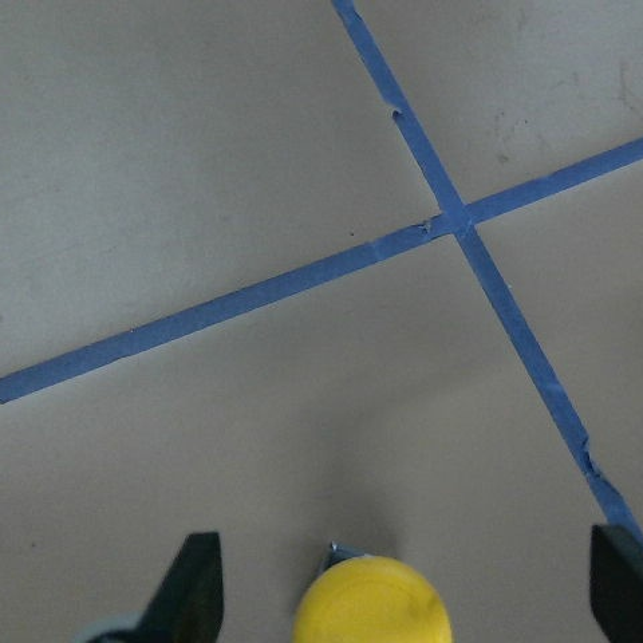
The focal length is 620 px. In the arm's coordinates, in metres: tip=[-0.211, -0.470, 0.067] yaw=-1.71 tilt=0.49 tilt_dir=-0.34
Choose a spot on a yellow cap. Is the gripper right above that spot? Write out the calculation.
Yellow cap: at (373, 599)
Spot straight below the gripper: (371, 551)
Error right in the image ≈ -0.009 m
Error up in the image ≈ -0.012 m
Image right, in the arm's axes = (cos(yaw), sin(yaw)) = (cos(-1.71), sin(-1.71)) = (-0.139, -0.990)
Image up, in the arm's axes = (-sin(yaw), cos(yaw)) = (0.990, -0.139)
Move = error right * image right + error up * image up = -0.009 * (-0.139, -0.990) + (-0.012) * (0.990, -0.139) = (-0.011, 0.011) m
New position = tip + move = (-0.211, -0.470) + (-0.011, 0.011) = (-0.222, -0.459) m
Distance to move = sqrt((-0.011)^2 + 0.011^2) = 0.016 m
Lined up (within 0.02 m)? 0.016 < 0.02, so yes
